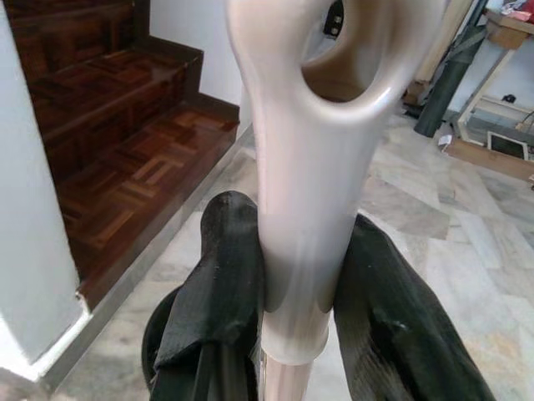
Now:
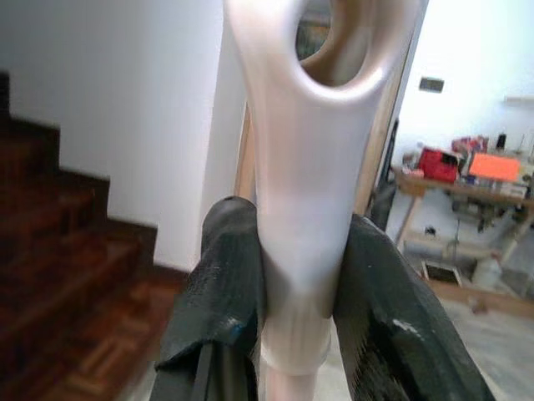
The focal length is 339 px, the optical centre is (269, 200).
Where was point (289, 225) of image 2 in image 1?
moved
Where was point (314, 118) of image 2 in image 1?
moved
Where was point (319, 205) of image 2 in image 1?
moved
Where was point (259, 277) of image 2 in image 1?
on the gripper
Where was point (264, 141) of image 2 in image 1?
moved
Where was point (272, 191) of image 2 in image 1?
moved
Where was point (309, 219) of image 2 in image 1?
moved
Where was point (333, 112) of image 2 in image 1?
moved
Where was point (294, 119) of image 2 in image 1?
moved
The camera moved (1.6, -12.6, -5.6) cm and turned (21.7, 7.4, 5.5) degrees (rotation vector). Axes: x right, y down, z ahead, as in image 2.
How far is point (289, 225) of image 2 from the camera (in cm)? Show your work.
In image 1: it moved, so can't triangulate
Depth ≈ 6.7 cm
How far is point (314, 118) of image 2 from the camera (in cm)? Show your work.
In image 1: it moved, so can't triangulate
Depth ≈ 5.7 cm
